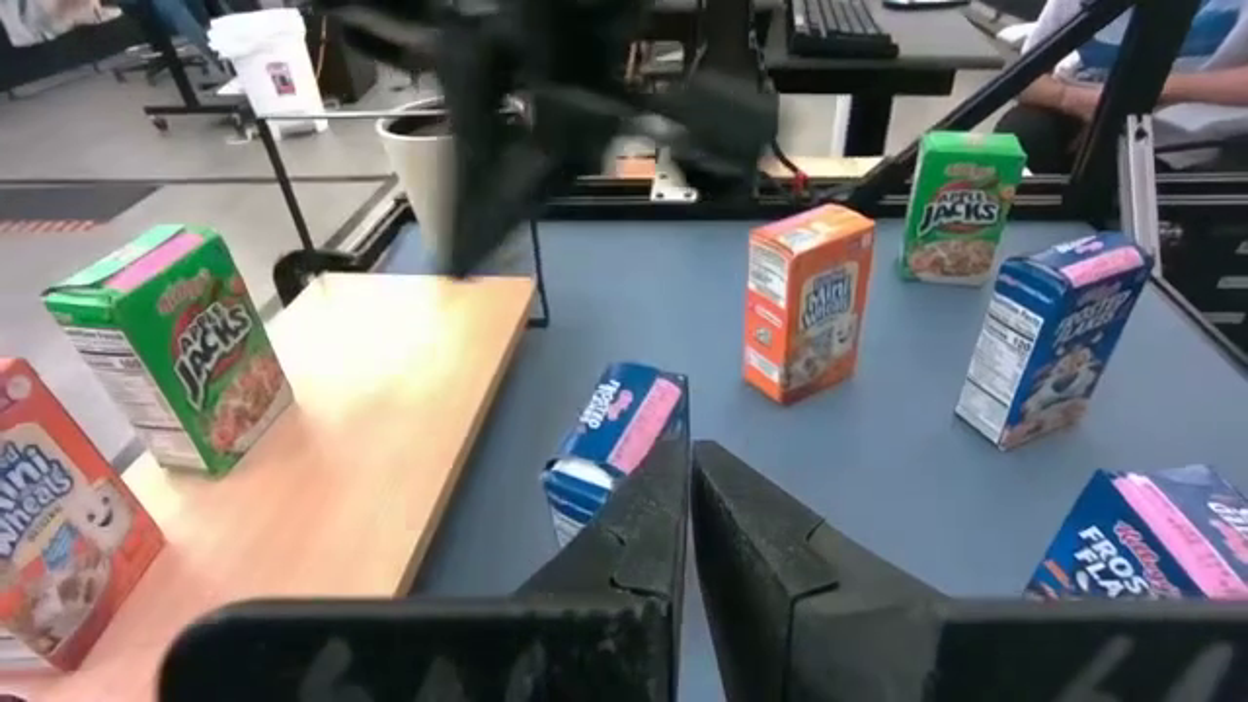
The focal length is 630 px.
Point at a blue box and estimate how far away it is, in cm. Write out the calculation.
Pixel: (634, 412)
Opposite edges: (546, 492), (674, 374)
Size in pixels = √((674 − 546)² + (492 − 374)²) = 174 px
Actual size ≈ 7.7 cm
Depth = focal length × actual size / size in pixels = 630 × 7.7 / 174 = 27.9 cm
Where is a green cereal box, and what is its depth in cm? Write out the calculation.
Pixel: (153, 311)
Opposite edges: (118, 250), (253, 442)
Size in pixels = √((253 − 118)² + (442 − 250)²) = 235 px
Actual size ≈ 12.4 cm
Depth = focal length × actual size / size in pixels = 630 × 12.4 / 235 = 33.2 cm
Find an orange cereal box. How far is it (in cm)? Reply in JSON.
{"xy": [812, 246], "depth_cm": 38.0}
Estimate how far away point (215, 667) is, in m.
0.036
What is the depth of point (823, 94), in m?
0.977
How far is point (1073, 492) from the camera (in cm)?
37.4
